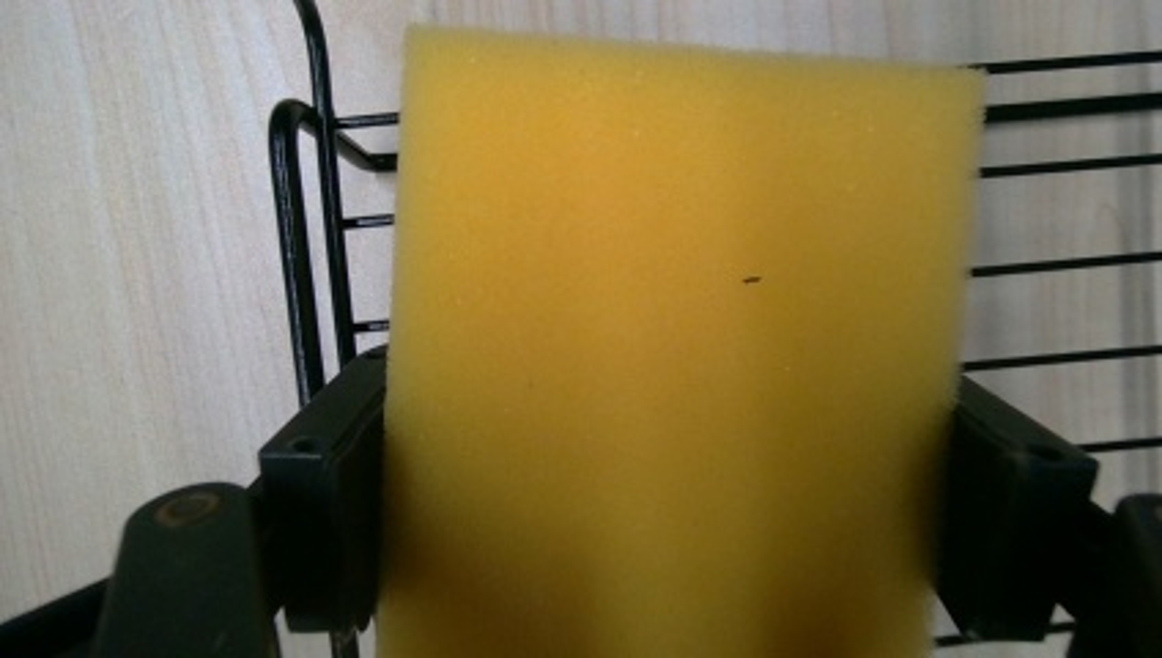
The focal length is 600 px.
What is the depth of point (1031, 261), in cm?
14.5
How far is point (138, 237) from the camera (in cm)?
13.7
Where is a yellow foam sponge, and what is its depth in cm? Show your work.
Pixel: (672, 357)
Opposite edges: (389, 341), (956, 373)
Size in pixels = √((956 - 389)² + (373 - 341)²) = 568 px
Real size ≈ 6.2 cm
Distance = focal length · real size / size in pixels = 600 · 6.2 / 568 = 6.5 cm
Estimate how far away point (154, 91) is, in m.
0.13
